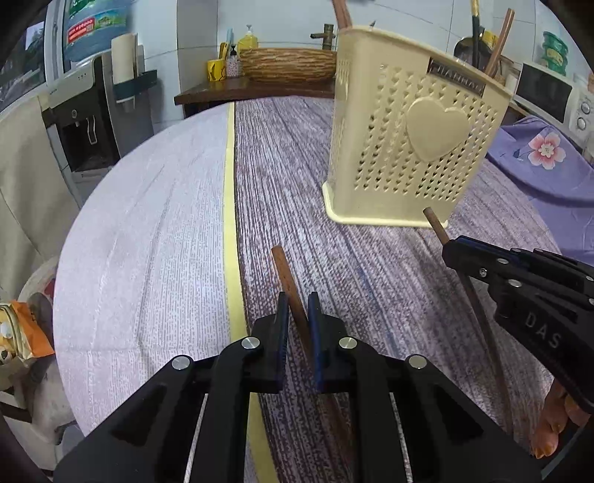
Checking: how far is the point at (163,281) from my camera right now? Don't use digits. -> Fourteen centimetres.
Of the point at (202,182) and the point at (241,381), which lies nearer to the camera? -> The point at (241,381).
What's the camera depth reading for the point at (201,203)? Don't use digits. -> Twenty centimetres.
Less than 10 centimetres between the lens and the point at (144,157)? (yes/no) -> No.
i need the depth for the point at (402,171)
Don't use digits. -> Sixteen centimetres.
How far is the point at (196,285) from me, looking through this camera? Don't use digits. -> Fourteen centimetres.
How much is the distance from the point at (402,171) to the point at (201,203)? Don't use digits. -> Eighteen centimetres.
